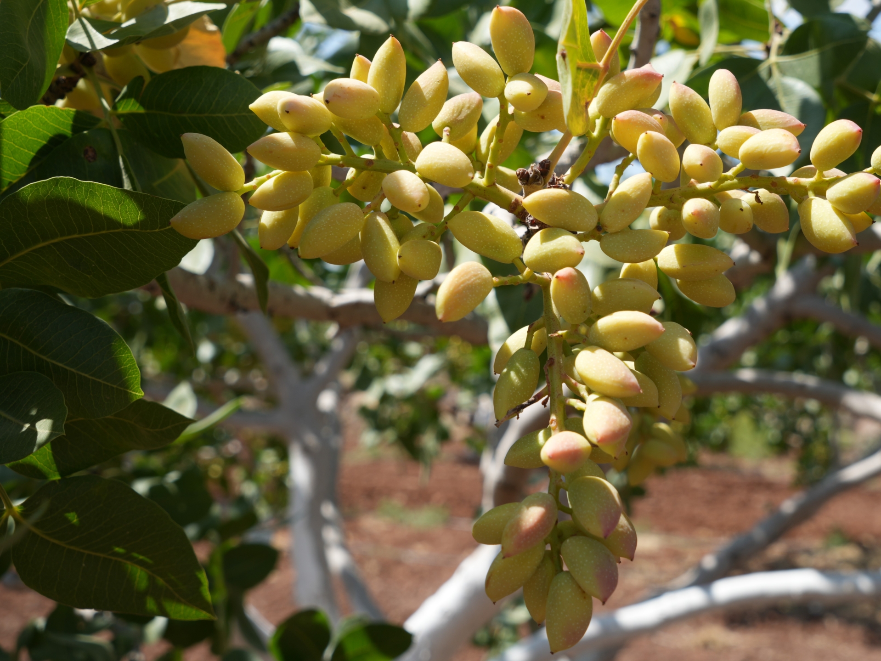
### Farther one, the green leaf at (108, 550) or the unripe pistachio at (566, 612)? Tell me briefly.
The green leaf, I'd say.

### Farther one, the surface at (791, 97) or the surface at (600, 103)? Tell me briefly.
The surface at (791, 97), I'd say.

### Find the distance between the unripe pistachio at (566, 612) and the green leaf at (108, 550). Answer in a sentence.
The distance is about 17.9 cm.

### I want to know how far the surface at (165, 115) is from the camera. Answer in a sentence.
It's roughly 39.5 cm from the lens.

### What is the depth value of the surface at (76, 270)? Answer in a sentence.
It's 35.3 cm away.

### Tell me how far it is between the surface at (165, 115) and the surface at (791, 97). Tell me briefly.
Best guess: 27.9 cm.

